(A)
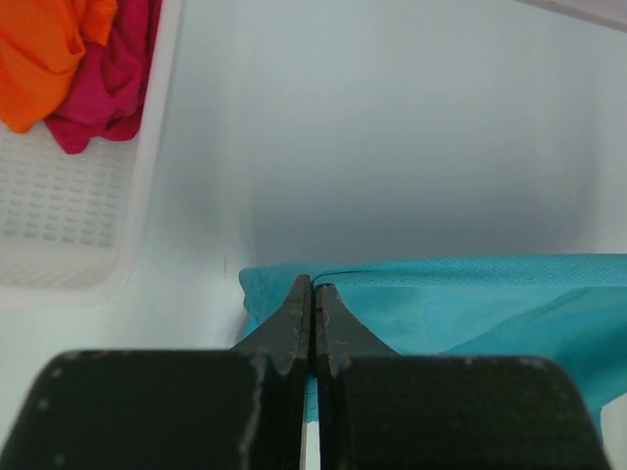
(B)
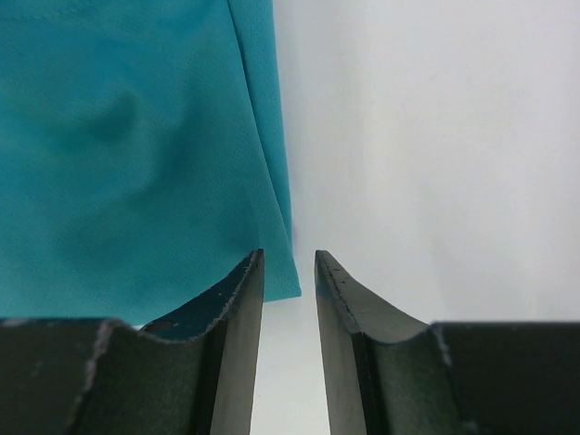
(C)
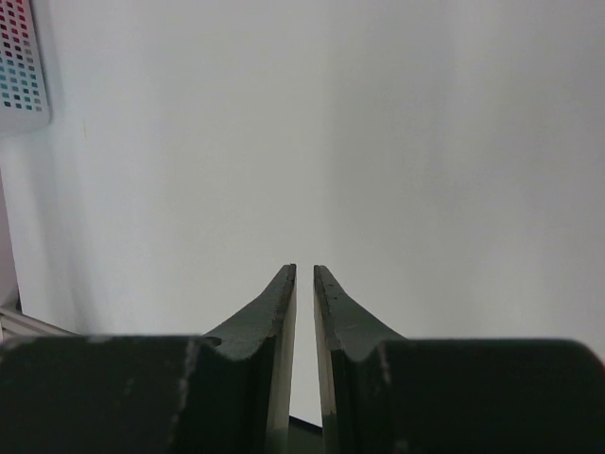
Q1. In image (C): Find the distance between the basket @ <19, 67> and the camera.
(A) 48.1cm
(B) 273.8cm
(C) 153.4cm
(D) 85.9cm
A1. (A) 48.1cm

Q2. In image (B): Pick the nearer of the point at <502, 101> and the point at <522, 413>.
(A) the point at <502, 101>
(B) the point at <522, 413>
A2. (B) the point at <522, 413>

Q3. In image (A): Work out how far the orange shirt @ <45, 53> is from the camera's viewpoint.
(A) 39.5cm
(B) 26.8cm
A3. (B) 26.8cm

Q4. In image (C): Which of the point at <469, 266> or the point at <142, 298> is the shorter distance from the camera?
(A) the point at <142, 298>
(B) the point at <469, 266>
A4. (B) the point at <469, 266>

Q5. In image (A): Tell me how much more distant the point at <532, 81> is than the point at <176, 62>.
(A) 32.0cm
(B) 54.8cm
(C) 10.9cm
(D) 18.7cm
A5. (C) 10.9cm

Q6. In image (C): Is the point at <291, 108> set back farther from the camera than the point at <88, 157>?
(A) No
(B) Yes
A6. (A) No

